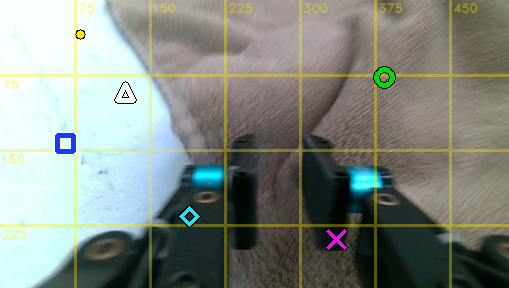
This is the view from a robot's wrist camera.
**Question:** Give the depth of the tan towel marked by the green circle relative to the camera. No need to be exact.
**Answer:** Around 130 mm.

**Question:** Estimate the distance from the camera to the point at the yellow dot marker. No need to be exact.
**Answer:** Around 206 mm.

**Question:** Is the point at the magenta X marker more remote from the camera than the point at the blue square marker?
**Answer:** No.

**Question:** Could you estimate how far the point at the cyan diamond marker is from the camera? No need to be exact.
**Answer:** Around 64 mm.

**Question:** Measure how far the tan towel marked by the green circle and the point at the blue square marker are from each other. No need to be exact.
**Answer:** Around 180 mm.

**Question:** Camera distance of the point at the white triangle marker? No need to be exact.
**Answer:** Around 175 mm.

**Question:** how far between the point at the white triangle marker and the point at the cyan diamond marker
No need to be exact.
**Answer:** Around 143 mm.

